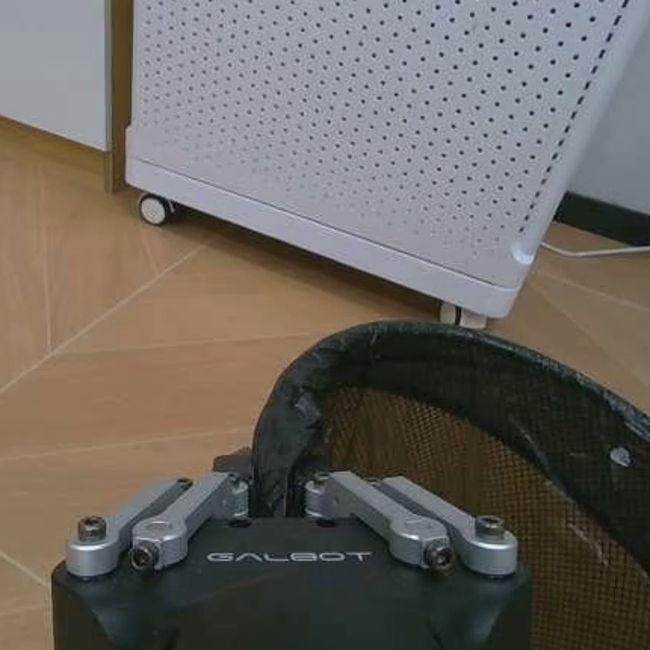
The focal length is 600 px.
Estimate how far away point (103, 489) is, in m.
0.520
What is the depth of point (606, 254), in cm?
100.9
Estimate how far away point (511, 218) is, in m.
0.640
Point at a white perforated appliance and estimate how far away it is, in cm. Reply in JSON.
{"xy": [390, 117], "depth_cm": 64.7}
